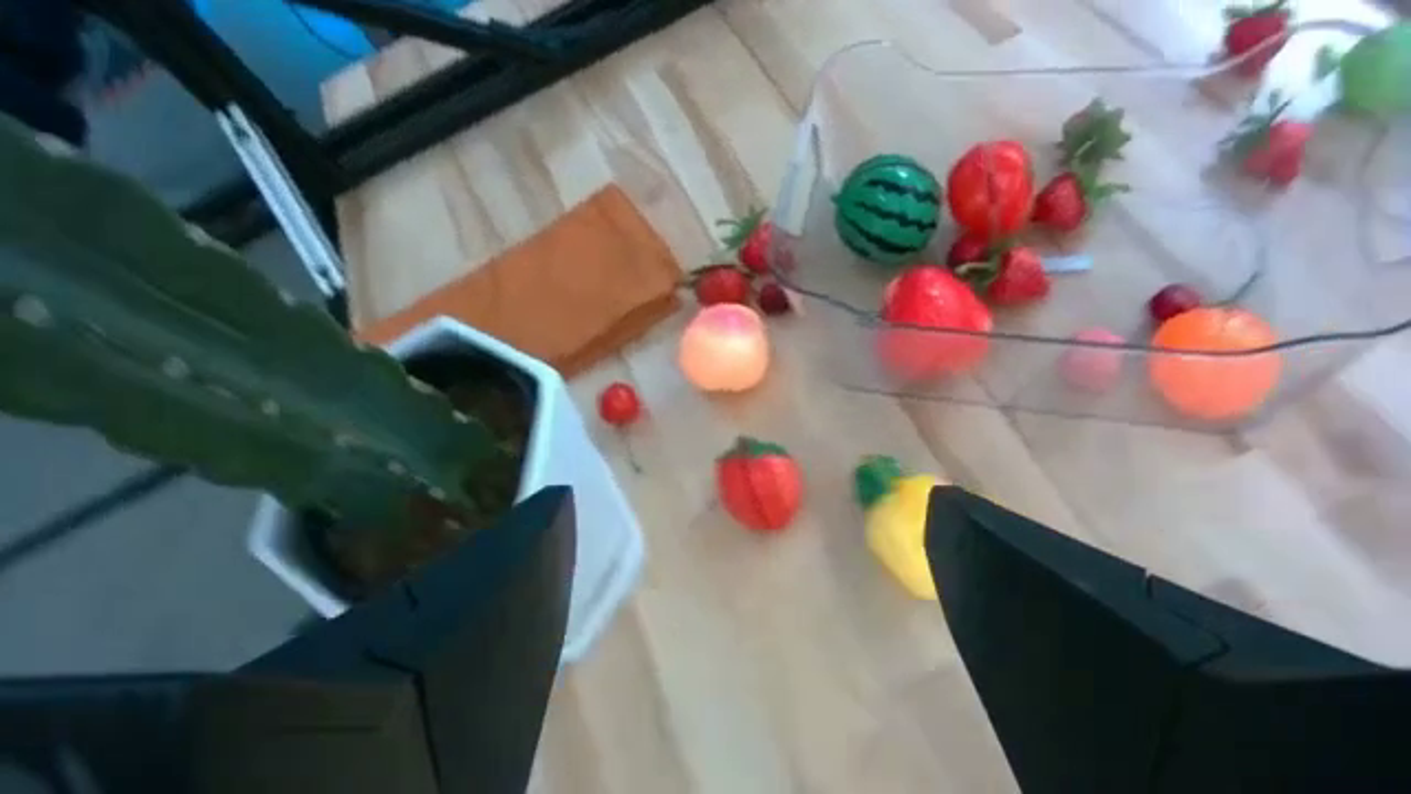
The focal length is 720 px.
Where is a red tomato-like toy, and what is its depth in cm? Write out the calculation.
Position in the image: (757, 470)
Edge pixels: (759, 442), (759, 530)
Size in the image = 530 − 442 = 88 px
Physical size ≈ 4.5 cm
Distance = focal length × physical size ÷ size in the image = 720 × 4.5 ÷ 88 = 36.8 cm
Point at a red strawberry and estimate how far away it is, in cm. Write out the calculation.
Position in the image: (722, 285)
Edge pixels: (693, 286), (748, 283)
Size in the image = √((748 − 693)² + (286 − 283)²) = 55 px
Physical size ≈ 3.4 cm
Distance = focal length × physical size ÷ size in the image = 720 × 3.4 ÷ 55 = 44.5 cm
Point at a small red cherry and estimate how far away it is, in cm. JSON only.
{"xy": [620, 404], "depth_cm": 42.6}
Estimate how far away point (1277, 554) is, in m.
0.32
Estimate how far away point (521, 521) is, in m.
0.09
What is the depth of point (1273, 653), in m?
0.06
